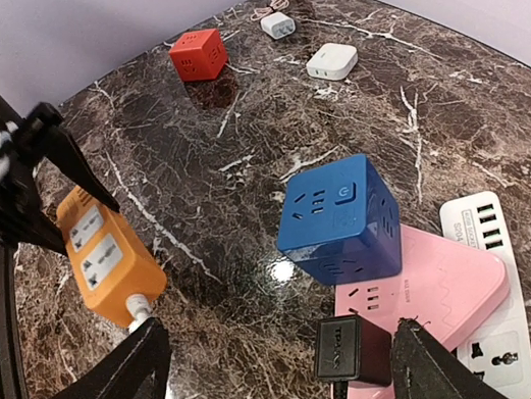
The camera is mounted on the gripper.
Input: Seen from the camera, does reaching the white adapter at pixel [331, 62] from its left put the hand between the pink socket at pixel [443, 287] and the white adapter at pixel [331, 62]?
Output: No
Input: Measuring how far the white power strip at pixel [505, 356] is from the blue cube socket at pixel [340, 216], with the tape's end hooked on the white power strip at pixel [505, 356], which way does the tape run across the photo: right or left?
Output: Left
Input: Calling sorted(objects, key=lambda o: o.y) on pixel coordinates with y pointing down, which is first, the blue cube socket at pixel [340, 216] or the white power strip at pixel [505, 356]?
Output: The blue cube socket
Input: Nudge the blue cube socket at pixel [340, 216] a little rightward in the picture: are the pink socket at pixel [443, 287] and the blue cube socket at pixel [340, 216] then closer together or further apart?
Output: Closer together
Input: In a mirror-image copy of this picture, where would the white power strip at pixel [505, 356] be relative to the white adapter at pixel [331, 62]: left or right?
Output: Left
